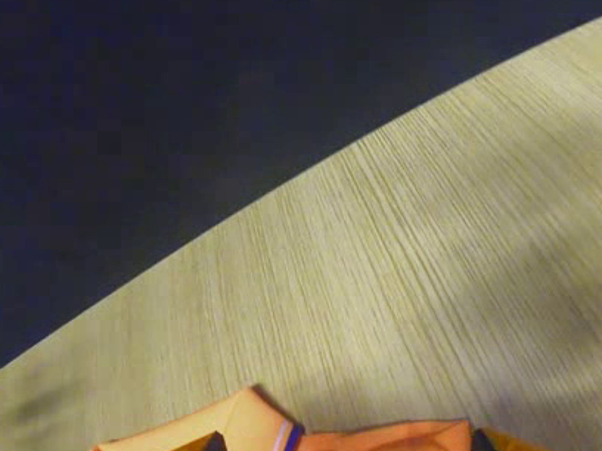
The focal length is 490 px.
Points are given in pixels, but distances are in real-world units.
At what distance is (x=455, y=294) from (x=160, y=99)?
19.8 cm

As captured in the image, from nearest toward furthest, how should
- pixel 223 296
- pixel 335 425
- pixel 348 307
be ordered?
pixel 335 425
pixel 348 307
pixel 223 296

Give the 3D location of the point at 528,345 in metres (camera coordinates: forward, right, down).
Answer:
(0.185, 0.100, 0.060)

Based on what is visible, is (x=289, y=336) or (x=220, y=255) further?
(x=220, y=255)

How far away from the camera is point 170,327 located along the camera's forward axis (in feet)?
1.055

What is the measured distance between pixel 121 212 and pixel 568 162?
11.34 inches

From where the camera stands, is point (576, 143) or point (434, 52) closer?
point (576, 143)

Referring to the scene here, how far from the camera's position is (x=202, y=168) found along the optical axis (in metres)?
0.305

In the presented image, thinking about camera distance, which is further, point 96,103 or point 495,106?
point 495,106

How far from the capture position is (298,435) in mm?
217

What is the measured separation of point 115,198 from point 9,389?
311mm

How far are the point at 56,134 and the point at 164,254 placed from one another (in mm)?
153

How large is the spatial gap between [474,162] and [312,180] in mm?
114

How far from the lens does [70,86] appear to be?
0.223 m

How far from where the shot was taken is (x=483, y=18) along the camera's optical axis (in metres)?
0.251

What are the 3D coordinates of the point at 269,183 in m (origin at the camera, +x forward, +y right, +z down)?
(0.334, -0.023, -0.034)

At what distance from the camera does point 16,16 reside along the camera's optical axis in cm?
17.8

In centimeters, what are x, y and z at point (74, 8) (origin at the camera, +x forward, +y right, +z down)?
(18.6, -11.0, -11.9)

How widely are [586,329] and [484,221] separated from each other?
3.36 inches

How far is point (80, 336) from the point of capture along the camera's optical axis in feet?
1.256

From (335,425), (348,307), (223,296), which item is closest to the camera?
(335,425)

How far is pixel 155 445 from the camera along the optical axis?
25.8cm

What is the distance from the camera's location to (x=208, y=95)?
0.257 m
